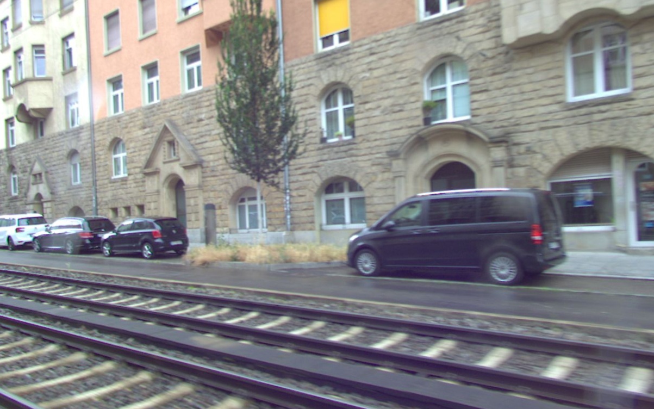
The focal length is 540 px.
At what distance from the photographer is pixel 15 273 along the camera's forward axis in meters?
13.9

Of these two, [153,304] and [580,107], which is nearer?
[153,304]

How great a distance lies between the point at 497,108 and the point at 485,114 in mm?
344

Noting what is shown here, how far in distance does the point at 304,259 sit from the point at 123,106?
20.0 m

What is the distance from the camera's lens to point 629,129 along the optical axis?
1395cm

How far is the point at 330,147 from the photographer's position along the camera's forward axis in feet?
63.4

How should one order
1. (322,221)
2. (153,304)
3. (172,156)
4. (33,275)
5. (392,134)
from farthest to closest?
(172,156) → (322,221) → (392,134) → (33,275) → (153,304)

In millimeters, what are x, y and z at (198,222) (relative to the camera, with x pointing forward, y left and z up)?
(23379, 5653, -767)

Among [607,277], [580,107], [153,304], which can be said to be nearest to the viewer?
[153,304]

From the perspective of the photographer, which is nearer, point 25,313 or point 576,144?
point 25,313

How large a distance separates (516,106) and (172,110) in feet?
50.6

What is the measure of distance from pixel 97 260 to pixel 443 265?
13668 mm

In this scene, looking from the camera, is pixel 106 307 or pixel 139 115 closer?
pixel 106 307

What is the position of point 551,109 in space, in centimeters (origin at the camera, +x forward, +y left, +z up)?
(1501, -594, 246)

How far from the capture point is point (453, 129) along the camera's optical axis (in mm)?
16552

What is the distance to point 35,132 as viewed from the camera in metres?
33.3

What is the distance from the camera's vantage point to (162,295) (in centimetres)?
1021

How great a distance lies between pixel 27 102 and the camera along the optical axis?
31.3 metres

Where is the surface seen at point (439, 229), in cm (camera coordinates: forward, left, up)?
(1181, -239, -51)

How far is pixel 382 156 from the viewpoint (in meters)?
18.1

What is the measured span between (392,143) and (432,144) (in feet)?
4.58

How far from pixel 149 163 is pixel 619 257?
64.8 ft

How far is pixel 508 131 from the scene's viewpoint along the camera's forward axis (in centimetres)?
1569
